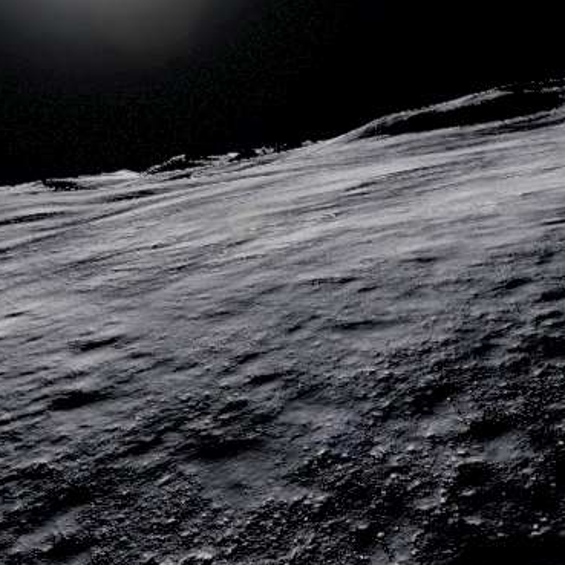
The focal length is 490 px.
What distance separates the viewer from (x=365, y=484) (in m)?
6.12

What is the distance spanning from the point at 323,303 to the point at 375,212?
35.0ft

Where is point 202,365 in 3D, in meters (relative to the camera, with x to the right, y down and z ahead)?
(-1.68, 1.78, 10.32)

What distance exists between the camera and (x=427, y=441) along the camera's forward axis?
6.57m

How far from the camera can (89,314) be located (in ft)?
52.8

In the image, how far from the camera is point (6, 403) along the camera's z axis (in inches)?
425

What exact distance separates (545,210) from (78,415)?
1447 cm

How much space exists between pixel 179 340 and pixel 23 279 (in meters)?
19.4

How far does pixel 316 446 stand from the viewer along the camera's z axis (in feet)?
23.0

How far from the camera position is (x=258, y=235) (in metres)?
22.7

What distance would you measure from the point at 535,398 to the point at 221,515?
4649 mm

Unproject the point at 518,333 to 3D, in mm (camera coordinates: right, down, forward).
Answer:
(4120, 904, 8470)

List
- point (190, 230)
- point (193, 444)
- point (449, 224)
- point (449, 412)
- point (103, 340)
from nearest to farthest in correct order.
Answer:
point (449, 412), point (193, 444), point (103, 340), point (449, 224), point (190, 230)

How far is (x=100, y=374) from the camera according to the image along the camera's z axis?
11.2 meters

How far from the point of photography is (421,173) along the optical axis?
33.1m

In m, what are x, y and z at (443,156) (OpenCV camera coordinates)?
(14.41, -11.07, 44.50)

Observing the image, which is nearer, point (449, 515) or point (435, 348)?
point (449, 515)

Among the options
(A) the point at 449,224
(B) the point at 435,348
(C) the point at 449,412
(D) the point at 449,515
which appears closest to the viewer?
(D) the point at 449,515

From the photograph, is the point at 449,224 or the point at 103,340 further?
the point at 449,224

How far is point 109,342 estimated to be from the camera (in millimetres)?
13031

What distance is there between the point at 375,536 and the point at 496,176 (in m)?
23.2

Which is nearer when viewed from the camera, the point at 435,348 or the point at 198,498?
the point at 198,498

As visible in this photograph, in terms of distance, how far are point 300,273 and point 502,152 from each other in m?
30.1
